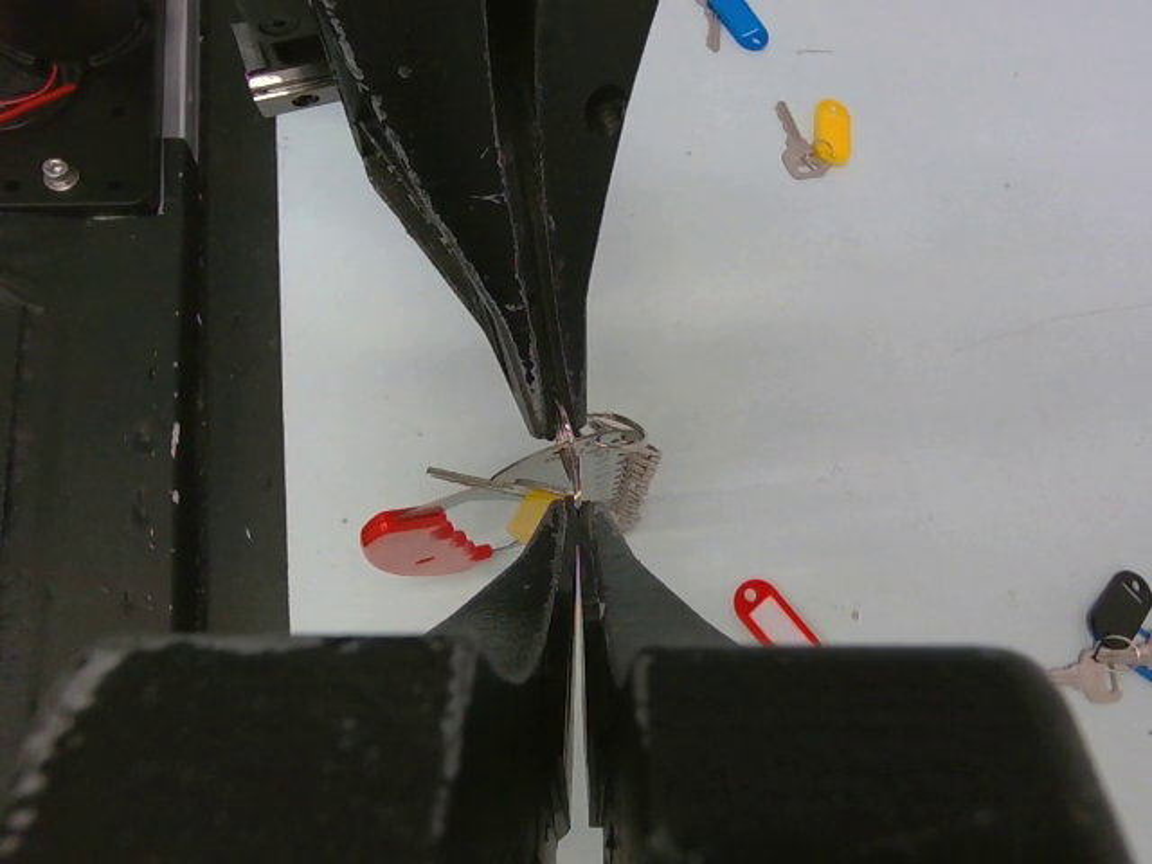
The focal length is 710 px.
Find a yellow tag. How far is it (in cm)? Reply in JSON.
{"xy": [834, 121], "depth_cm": 40.9}
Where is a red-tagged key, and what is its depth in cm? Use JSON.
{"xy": [789, 629], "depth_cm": 31.3}
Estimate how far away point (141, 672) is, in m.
0.034
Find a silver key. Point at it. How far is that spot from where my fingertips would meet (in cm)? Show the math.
Where the fingertips would meet: pixel (578, 517), depth: about 14.9 cm
Silver key: pixel (1089, 675), depth: about 33.8 cm
Forward = object depth - fingertip depth = 33.8 - 14.9 = 18.9 cm
Right of the fingertips: about 24.7 cm
Down from the fingertips: about 9.9 cm
Total distance = sqrt(forward^2 + right^2 + down^2) = sqrt(18.9^2 + 24.7^2 + 9.9^2) = 32.6 cm
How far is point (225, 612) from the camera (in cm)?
28.5
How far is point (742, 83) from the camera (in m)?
0.411
